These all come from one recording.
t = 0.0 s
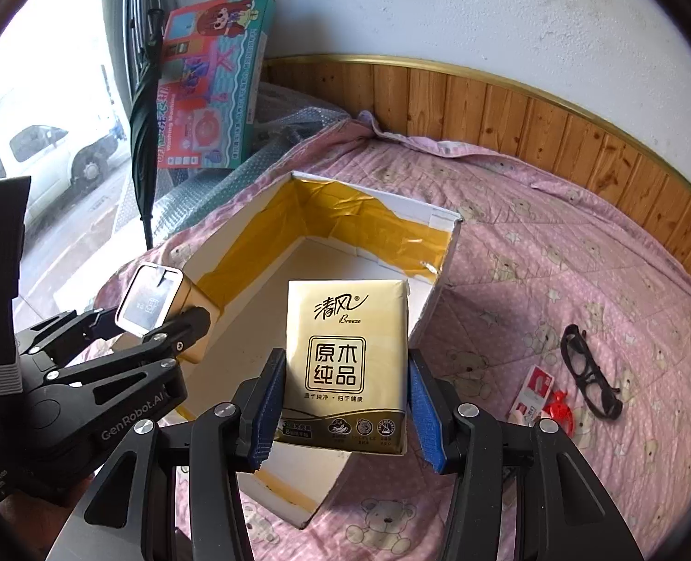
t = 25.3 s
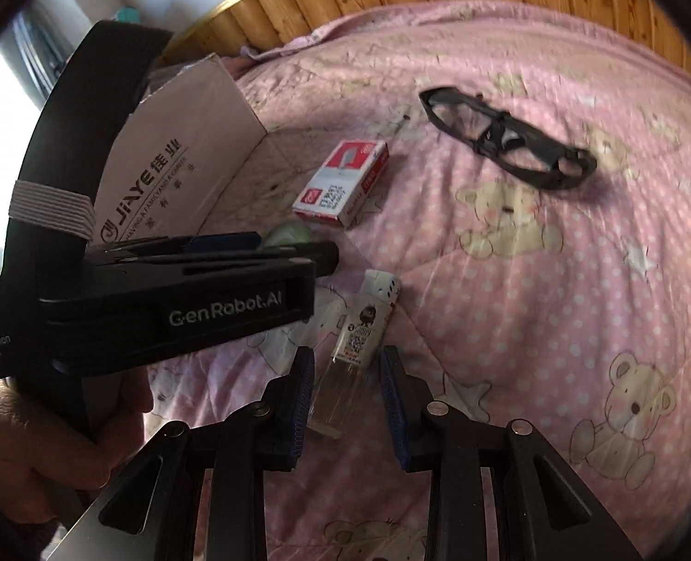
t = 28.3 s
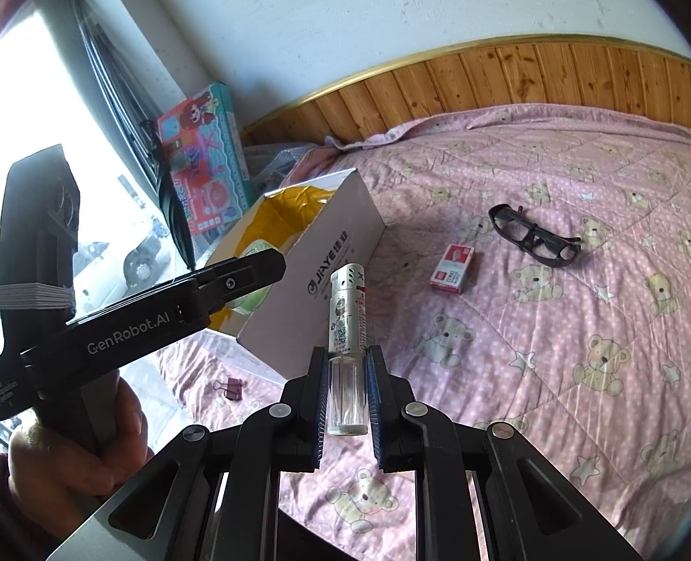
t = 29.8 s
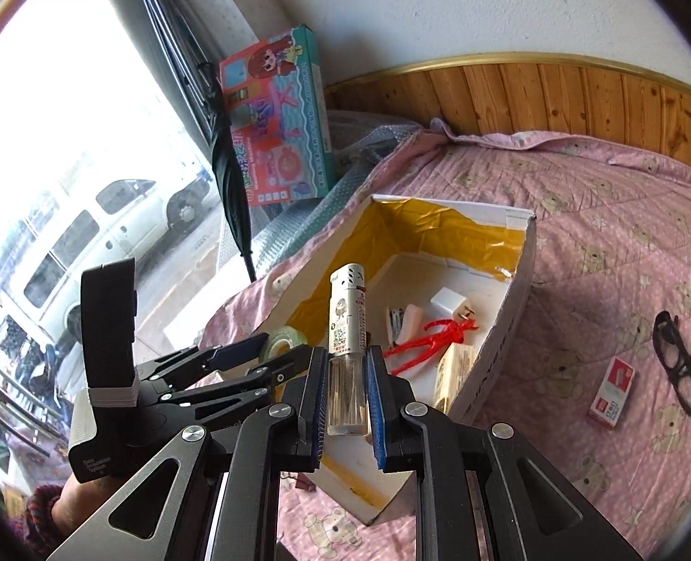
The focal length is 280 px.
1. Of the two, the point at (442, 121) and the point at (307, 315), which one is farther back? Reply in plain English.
Farther: the point at (442, 121)
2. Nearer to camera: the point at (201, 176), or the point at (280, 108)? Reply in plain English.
The point at (280, 108) is nearer the lens.
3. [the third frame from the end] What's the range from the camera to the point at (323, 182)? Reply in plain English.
Estimated at 7.0 inches.
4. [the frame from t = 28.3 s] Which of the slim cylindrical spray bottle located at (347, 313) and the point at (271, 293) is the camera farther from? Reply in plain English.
The point at (271, 293) is deeper.
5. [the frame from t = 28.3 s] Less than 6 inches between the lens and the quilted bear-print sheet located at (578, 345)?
No
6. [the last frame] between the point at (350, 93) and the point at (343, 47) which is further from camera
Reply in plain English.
I'd go with the point at (350, 93).
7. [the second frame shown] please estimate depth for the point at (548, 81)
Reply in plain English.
Somewhere near 7.2 inches.
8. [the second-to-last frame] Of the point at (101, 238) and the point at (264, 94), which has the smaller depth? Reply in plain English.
That would be the point at (264, 94).
